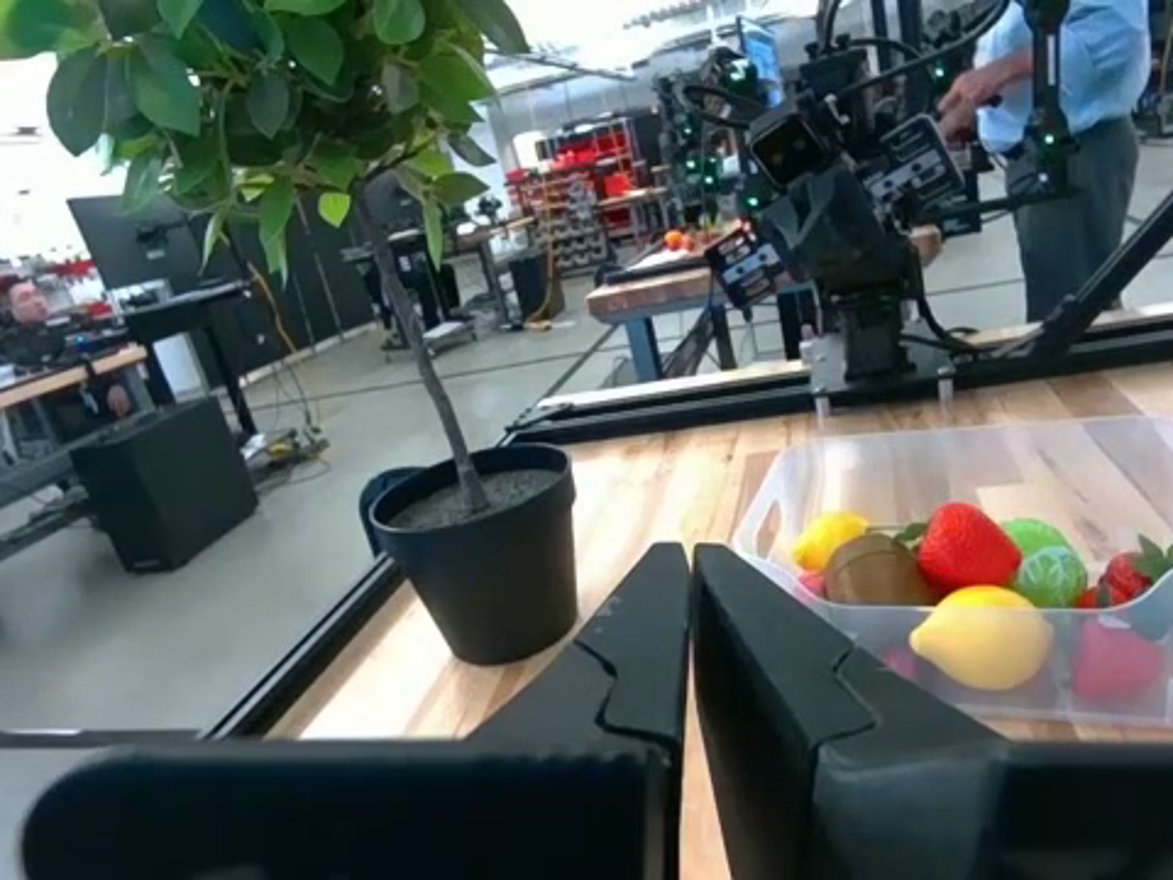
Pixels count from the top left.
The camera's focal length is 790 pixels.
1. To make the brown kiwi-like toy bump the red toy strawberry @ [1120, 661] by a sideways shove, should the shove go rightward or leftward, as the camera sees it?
rightward
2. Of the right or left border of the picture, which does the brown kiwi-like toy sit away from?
left
